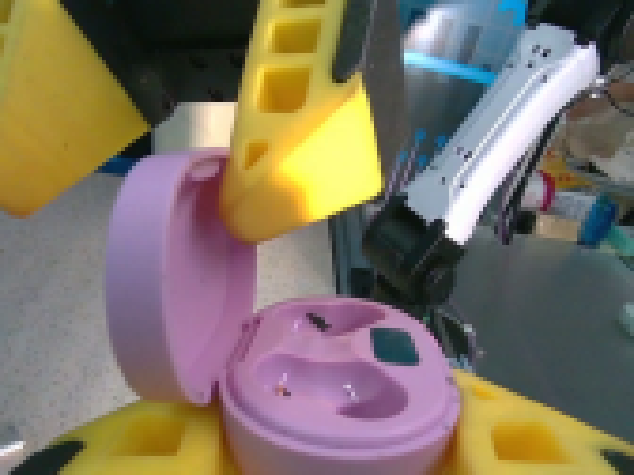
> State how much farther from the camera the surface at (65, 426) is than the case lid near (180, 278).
about 10.3 inches
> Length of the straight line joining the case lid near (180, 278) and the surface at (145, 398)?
about 0.7 inches
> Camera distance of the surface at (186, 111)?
about 18.4 inches
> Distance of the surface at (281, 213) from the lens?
about 3.6 inches
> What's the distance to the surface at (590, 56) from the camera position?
about 13.5 inches
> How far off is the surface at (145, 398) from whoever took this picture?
about 2.5 inches
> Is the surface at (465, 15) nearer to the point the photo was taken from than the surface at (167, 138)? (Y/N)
N
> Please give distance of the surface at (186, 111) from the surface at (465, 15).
about 16.0 inches
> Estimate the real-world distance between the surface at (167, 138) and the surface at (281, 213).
about 18.1 inches
